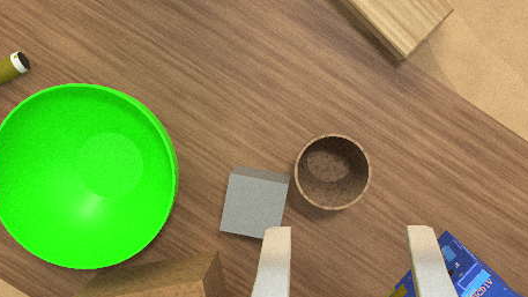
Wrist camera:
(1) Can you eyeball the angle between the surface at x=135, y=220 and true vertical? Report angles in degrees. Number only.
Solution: 45
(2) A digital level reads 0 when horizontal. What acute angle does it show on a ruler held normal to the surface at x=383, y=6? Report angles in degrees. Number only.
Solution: 90
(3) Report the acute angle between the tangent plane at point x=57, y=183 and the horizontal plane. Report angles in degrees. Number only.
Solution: 40
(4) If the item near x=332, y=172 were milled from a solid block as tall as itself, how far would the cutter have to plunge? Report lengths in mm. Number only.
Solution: 58
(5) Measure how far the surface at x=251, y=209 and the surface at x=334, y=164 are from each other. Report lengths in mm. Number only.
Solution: 67
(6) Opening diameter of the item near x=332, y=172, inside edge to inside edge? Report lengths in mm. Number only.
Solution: 43
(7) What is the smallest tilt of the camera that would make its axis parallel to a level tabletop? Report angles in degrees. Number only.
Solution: 82
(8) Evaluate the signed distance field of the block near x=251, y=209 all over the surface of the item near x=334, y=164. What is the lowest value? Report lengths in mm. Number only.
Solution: 8
